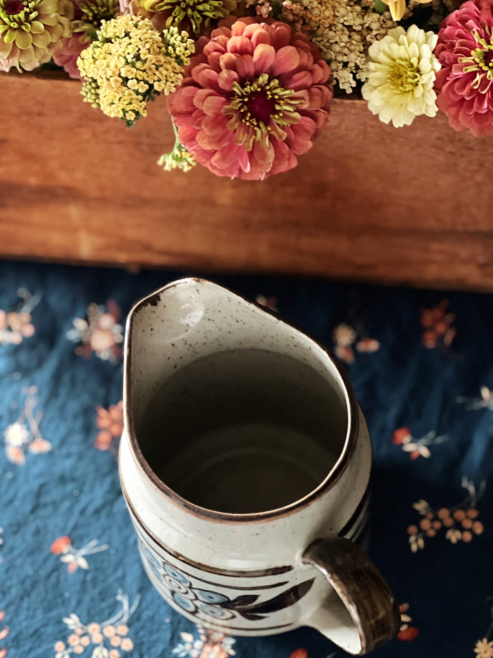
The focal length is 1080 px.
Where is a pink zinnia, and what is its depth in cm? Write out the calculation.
Location: (251, 99)
Opposite edges: (202, 164), (300, 33)
Apparent size = √((300 - 202)² + (164 - 33)²) = 164 px
Physical size ≈ 8.1 cm
Depth = focal length · physical size / apparent size = 1080 · 8.1 / 164 = 53.3 cm
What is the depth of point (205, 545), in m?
0.50
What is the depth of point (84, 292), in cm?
74.5
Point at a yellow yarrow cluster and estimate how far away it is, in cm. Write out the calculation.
Location: (132, 66)
Opposite edges: (83, 95), (186, 33)
Apparent size = √((186 - 83)² + (95 - 33)²) = 120 px
Physical size ≈ 5.9 cm
Depth = focal length · physical size / apparent size = 1080 · 5.9 / 120 = 53.1 cm
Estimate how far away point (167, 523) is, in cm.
51.1
